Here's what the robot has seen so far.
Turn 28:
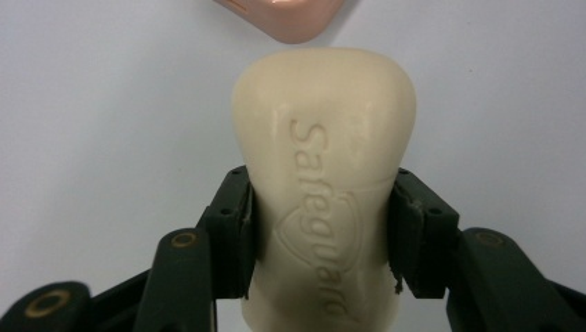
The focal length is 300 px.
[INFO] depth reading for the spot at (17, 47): 19.2 cm
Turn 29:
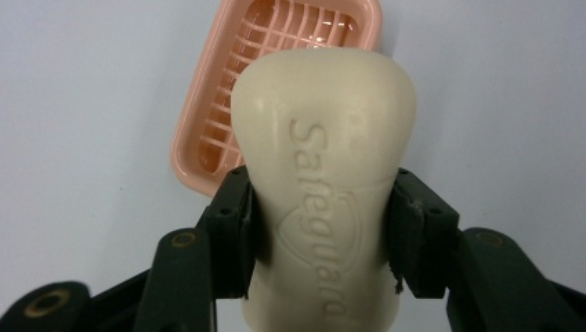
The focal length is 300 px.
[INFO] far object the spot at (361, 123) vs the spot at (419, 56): the spot at (419, 56)
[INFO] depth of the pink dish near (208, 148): 16.6 cm
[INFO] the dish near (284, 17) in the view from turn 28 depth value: 14.4 cm
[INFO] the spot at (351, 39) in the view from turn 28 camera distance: 17.0 cm
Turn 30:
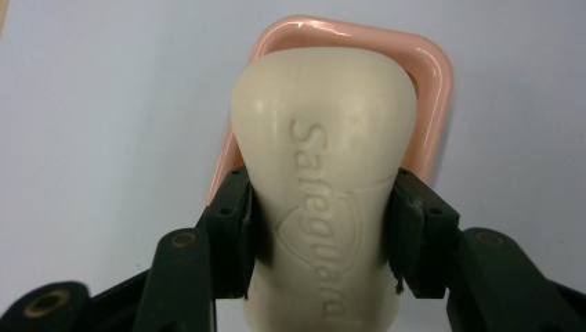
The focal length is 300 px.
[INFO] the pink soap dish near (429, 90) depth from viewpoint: 12.2 cm
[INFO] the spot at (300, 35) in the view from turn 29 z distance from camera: 16.5 cm
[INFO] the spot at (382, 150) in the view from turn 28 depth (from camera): 7.5 cm
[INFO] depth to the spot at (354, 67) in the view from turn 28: 7.6 cm
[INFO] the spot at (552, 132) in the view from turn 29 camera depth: 15.6 cm
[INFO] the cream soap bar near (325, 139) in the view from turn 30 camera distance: 7.4 cm
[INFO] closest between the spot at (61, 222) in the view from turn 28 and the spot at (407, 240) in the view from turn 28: the spot at (407, 240) in the view from turn 28
